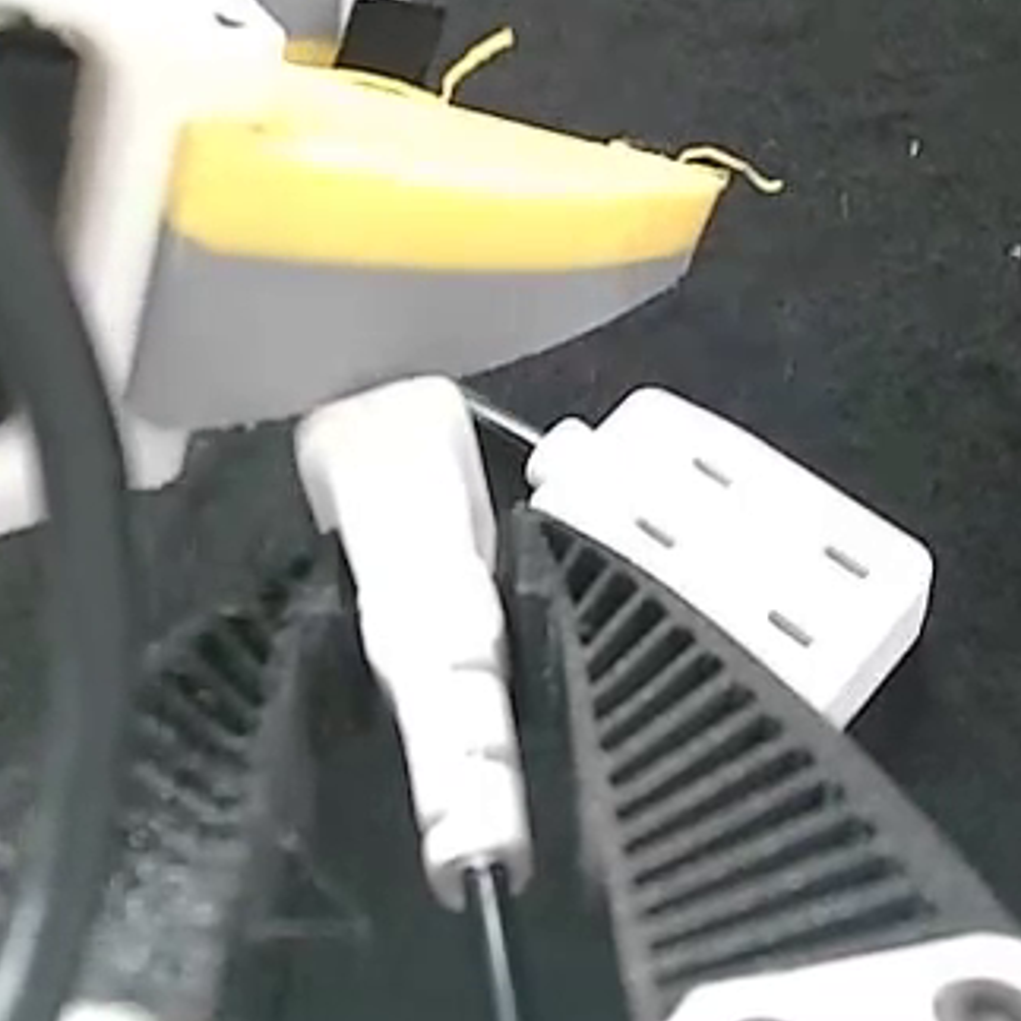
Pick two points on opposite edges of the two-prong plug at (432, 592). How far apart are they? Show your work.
Actual size ~ 4.1 cm
Edge pixels: (369, 393), (524, 882)
Size in pixels = sqrt((524 - 369)**2 + (882 - 393)**2) = 513 px
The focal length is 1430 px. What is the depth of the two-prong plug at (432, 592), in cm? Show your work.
Depth = focal length * actual size / size in pixels = 1430 * 4.1 / 513 = 11.4 cm
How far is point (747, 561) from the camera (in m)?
0.181
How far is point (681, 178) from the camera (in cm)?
13.9
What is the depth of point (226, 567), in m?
0.209
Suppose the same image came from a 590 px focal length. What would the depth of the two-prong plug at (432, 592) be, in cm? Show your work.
Depth = focal length * actual size / size in pixels = 590 * 4.1 / 513 = 4.7 cm
